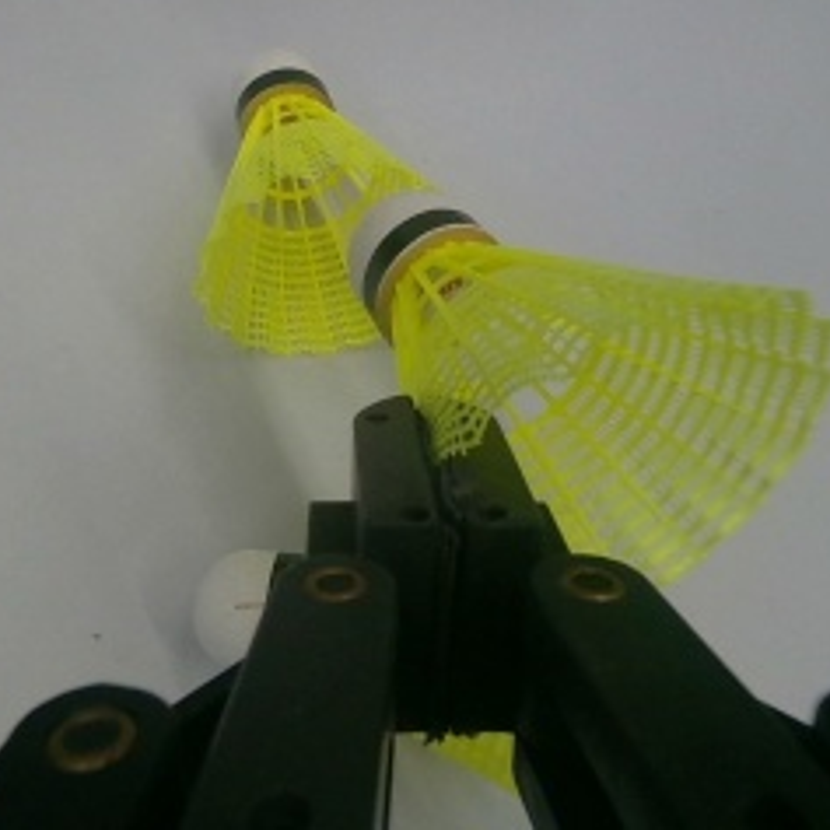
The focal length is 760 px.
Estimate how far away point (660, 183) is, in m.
0.26
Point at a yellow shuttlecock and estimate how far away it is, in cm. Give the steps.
Location: (313, 173)
Endpoints: (280, 350), (339, 116)
Size in the image = √((339 - 280)² + (350 - 116)²) = 241 px
Actual size ≈ 6.1 cm
Distance from the camera = focal length × actual size / size in the image = 760 × 6.1 / 241 = 19.2 cm
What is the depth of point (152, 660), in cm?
17.4
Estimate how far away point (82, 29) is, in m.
0.22
